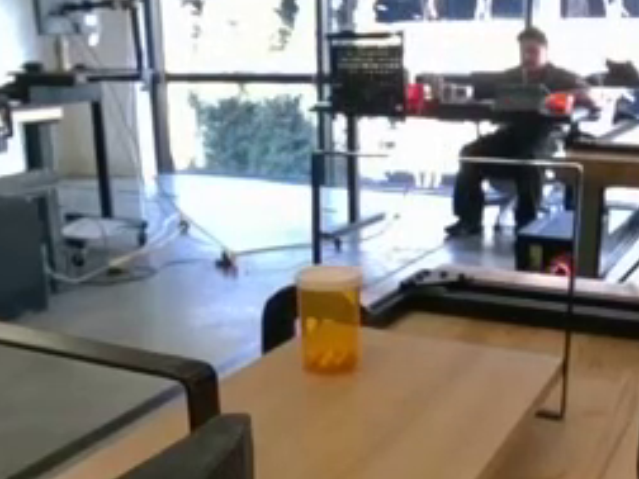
Nearer to camera: the spot at pixel (523, 97), or the spot at pixel (183, 150)? Answer in JSON. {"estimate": "spot at pixel (523, 97)"}
How far does the spot at pixel (120, 102) lie from the point of view of this shot (feet)? Answer in JSON. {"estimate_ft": 14}
Looking at this photo, what's the depth of the spot at pixel (1, 102) (feet)? Answer in JSON. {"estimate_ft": 11}
When you look at this photo, can you tell me which of the two, the spot at pixel (257, 135) or the spot at pixel (434, 110), is positioned farther away from the camera that took it? Answer in JSON. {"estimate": "spot at pixel (257, 135)"}
Is the gap between the camera and the spot at pixel (513, 153) smaller than 5 ft? Answer in JSON. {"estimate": false}
Distance of the spot at pixel (523, 97) relative to the spot at pixel (1, 102) (feet)? Answer in JSON. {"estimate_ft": 7}
